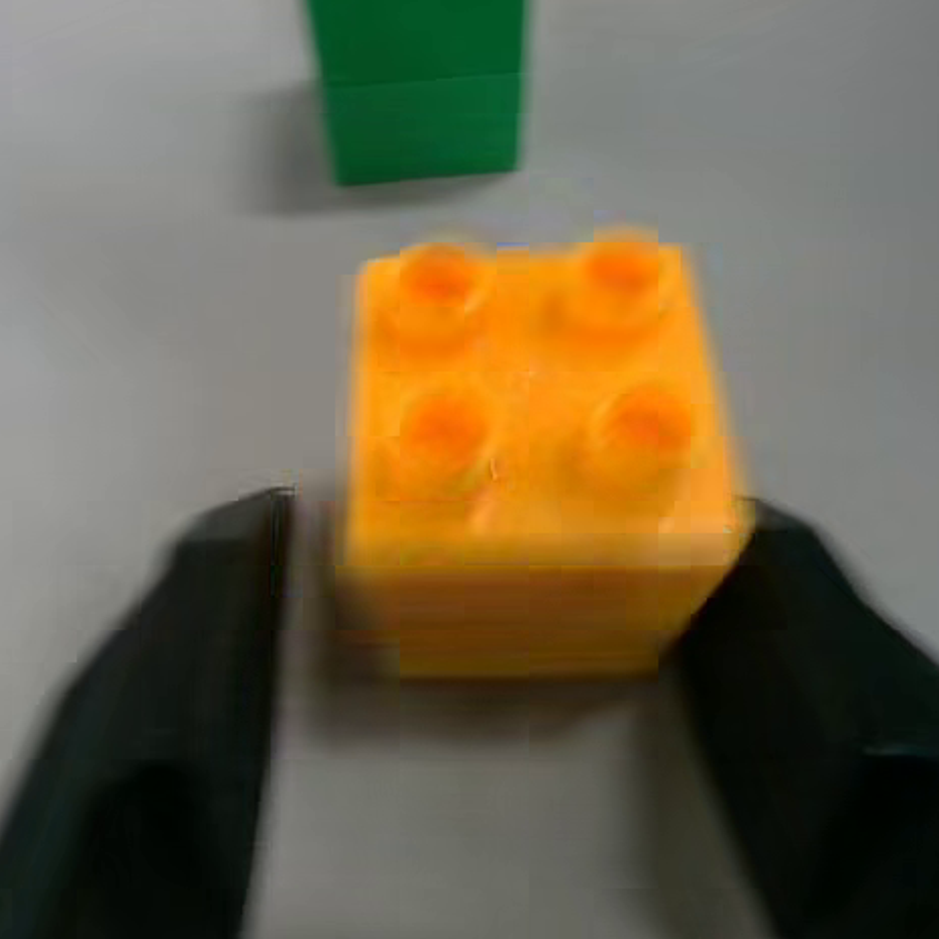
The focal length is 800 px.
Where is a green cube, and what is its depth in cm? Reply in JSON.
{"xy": [419, 69], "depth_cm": 12.1}
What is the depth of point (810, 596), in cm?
7.0
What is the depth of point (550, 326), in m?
0.079
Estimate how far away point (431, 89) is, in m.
0.124
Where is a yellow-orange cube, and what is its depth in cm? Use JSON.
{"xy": [532, 449], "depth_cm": 7.2}
